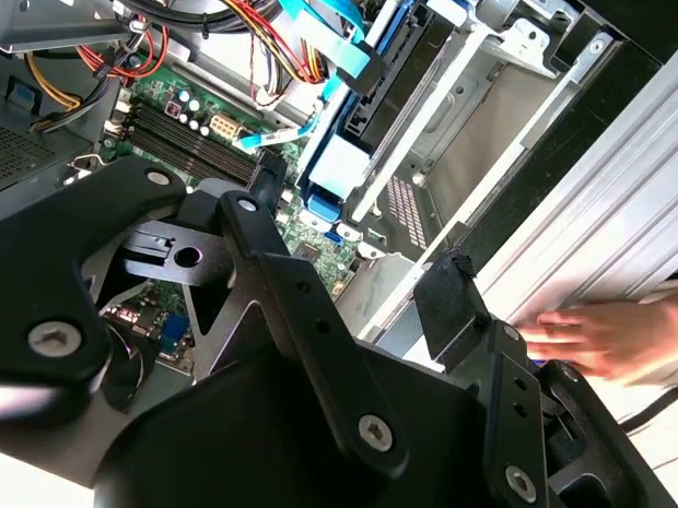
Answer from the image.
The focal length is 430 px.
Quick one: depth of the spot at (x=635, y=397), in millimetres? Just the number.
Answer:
504
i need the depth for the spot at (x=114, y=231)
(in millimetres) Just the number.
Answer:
80
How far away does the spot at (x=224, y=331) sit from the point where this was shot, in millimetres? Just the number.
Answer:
95
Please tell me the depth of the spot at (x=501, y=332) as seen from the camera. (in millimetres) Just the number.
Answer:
116
